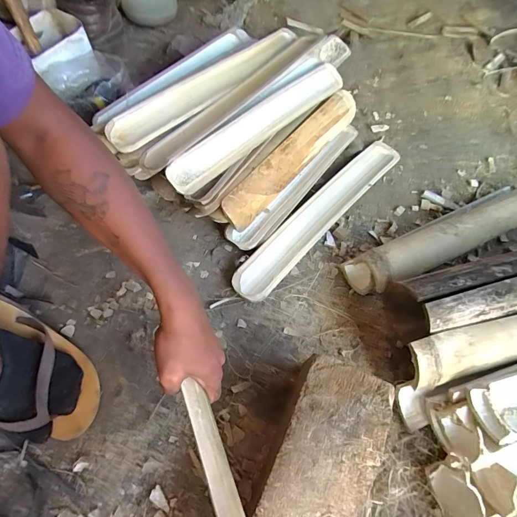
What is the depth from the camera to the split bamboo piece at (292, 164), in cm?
65.4
